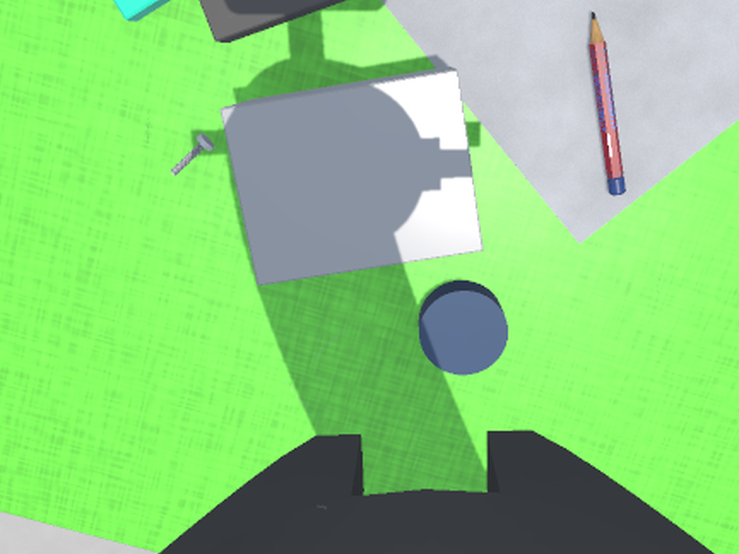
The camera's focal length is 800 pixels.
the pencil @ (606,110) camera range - 15 inches
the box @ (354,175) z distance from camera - 13 inches
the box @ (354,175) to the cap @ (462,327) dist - 4 inches
